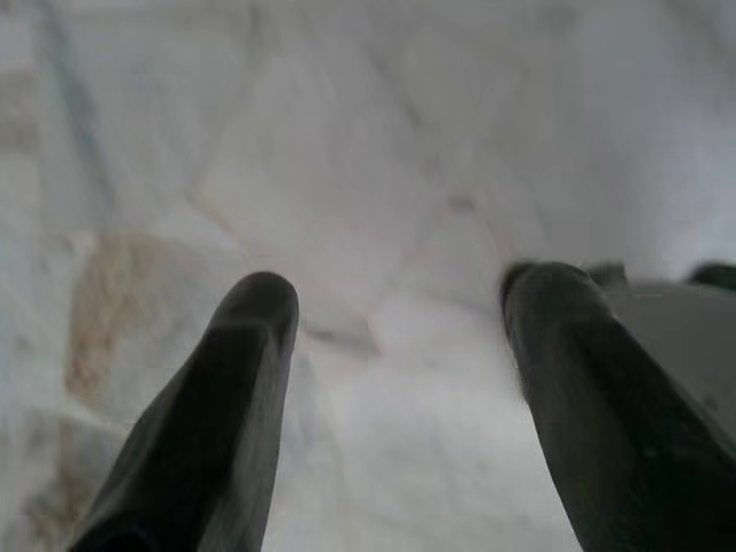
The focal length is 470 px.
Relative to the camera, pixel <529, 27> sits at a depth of 21.8 in.
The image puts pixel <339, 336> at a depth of 24.7 in.
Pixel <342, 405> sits 25.1 in from the camera.
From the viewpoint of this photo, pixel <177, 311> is 26.2 in away.
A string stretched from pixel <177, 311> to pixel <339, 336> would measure 9.4 in.
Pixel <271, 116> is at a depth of 24.2 in.
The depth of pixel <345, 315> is 24.6 in.
